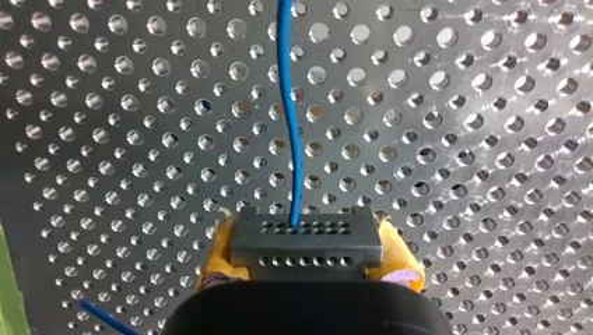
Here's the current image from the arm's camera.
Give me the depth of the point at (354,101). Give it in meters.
approx. 0.216 m
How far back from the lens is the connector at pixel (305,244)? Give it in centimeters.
approx. 11.5 cm
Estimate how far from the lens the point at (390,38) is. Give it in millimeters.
approx. 201 mm
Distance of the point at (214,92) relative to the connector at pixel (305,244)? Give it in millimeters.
approx. 132 mm
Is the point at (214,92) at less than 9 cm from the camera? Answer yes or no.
no
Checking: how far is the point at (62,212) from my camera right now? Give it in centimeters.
approx. 26.5 cm
